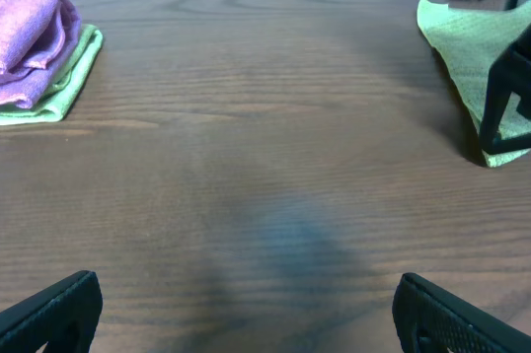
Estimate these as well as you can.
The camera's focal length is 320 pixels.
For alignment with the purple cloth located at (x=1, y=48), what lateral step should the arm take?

19.8 cm left.

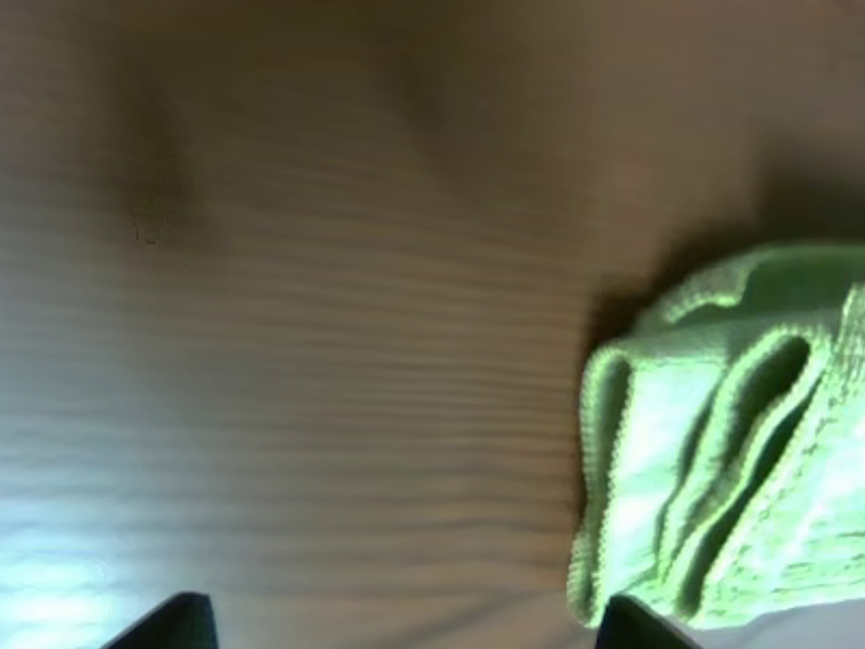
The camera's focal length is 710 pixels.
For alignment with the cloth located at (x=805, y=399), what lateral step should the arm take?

11.0 cm right.

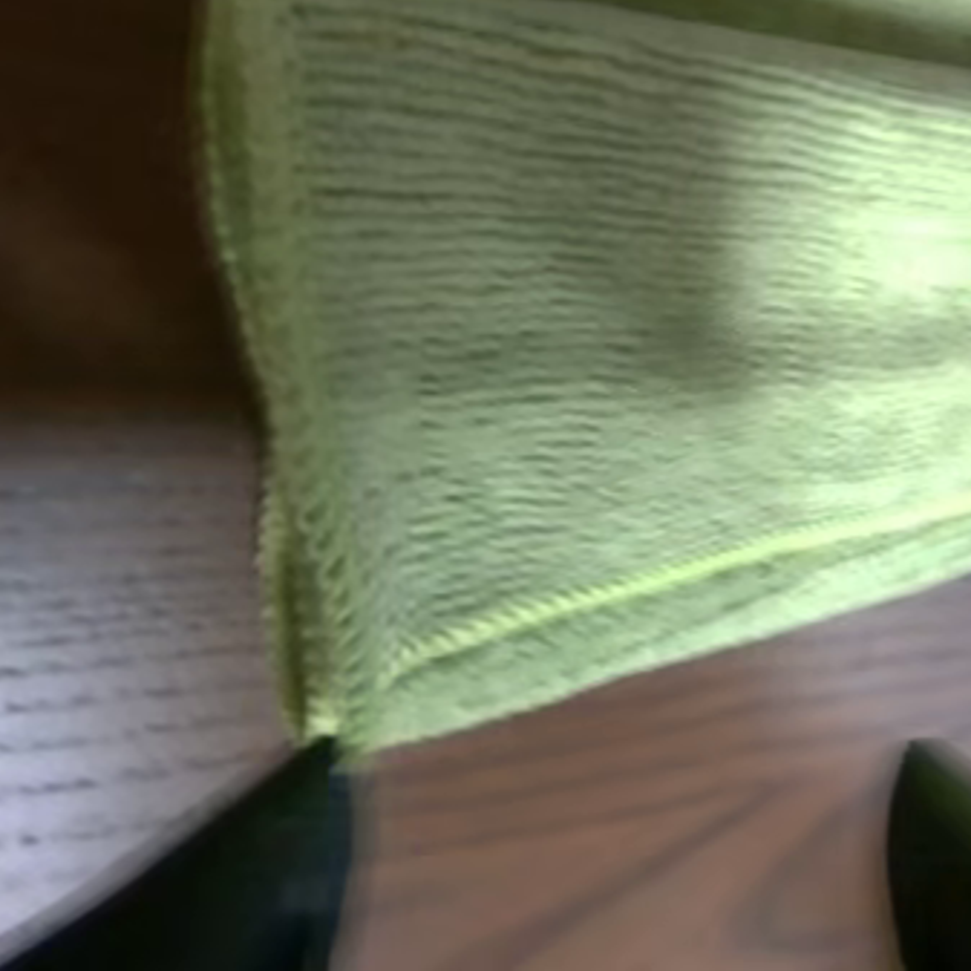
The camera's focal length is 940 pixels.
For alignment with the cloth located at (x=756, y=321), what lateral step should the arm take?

2.3 cm right.

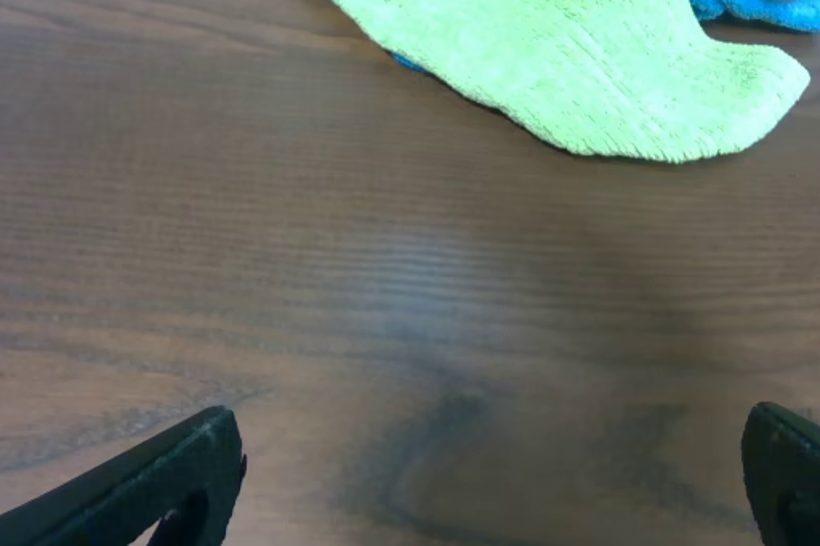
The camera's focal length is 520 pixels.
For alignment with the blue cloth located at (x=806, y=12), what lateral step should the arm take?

21.2 cm right.

